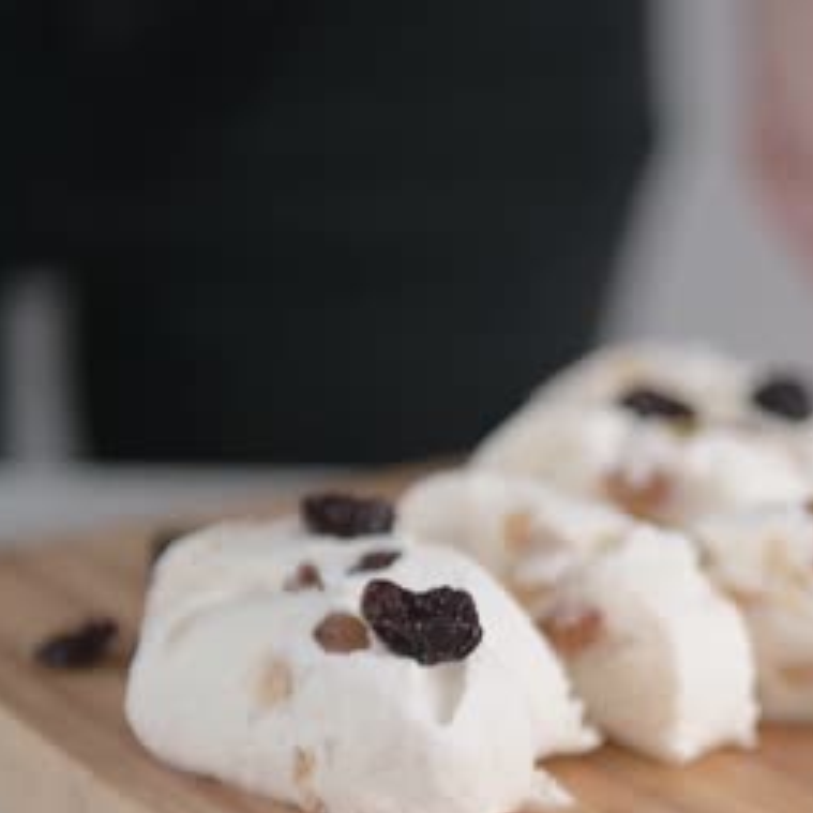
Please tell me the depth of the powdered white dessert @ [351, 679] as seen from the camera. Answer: The distance from the camera to the powdered white dessert @ [351, 679] comes out to 57.4 cm.
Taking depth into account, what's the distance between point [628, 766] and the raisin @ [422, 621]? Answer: Point [628, 766] and the raisin @ [422, 621] sit about 4.7 cm from each other.
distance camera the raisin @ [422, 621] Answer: The camera depth at the raisin @ [422, 621] is 57.7 cm.
